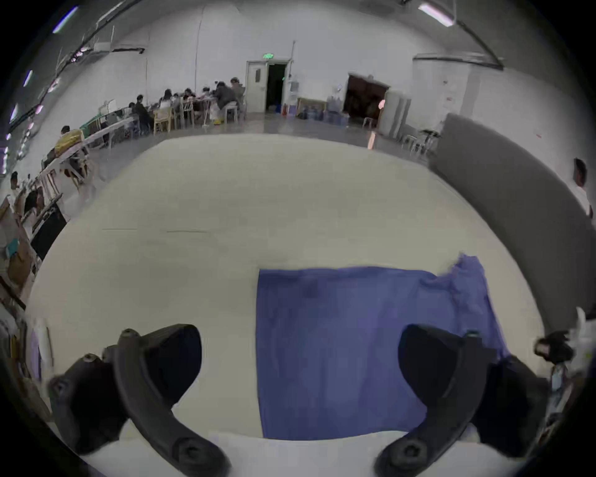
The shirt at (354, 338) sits 221 millimeters from the camera.
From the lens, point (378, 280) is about 299 millimeters away.
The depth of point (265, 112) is 5446 millimeters.
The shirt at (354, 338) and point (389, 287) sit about 124 millimeters from each other.
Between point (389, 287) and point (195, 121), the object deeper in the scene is point (195, 121).
